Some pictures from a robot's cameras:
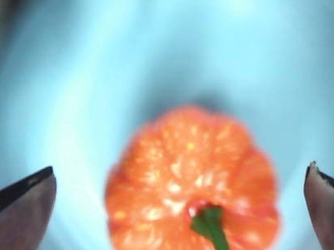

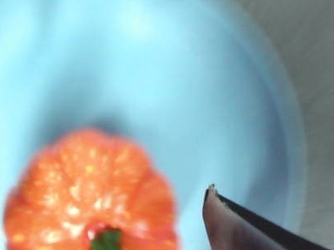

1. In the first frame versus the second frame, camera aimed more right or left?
left
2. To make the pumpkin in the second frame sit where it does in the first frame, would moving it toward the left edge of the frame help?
no
